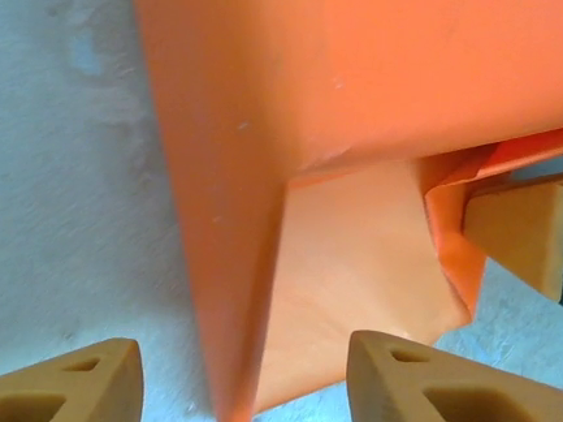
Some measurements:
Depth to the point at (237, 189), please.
~3.6 inches

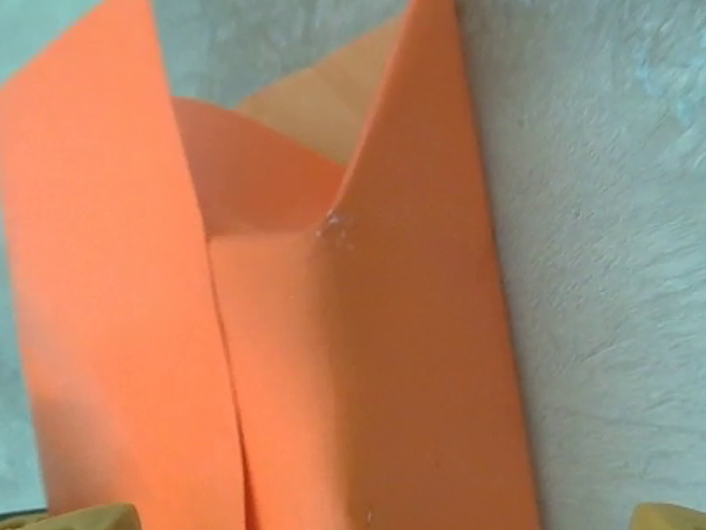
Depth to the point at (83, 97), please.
~6.3 inches

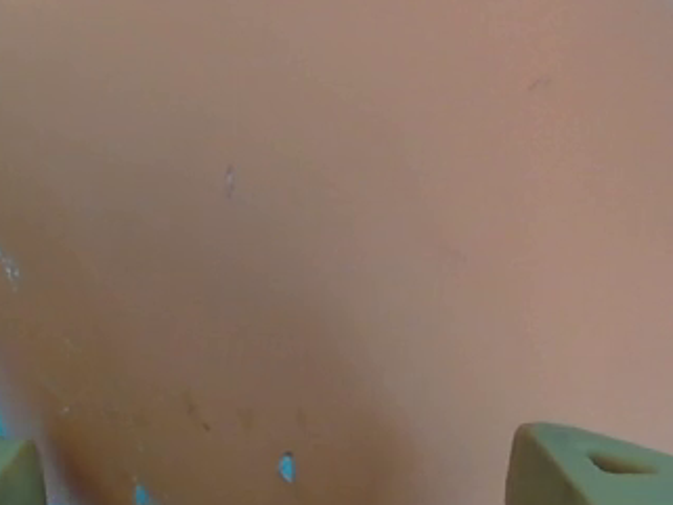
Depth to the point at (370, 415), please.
~4.7 inches

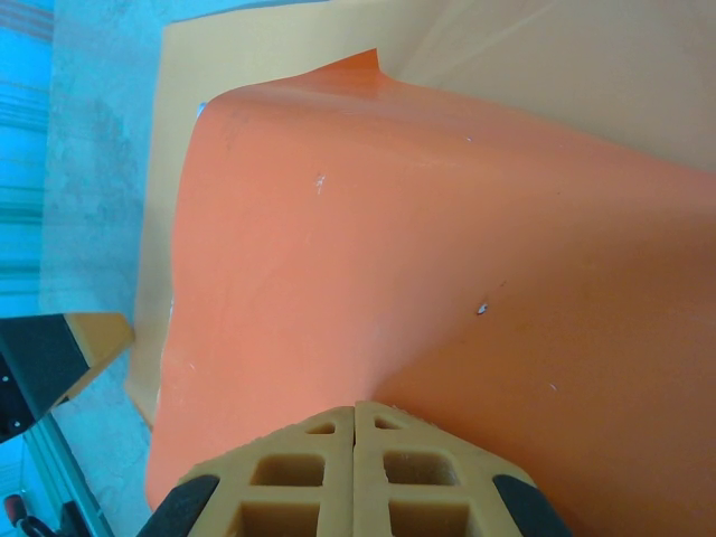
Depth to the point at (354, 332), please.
~3.8 inches

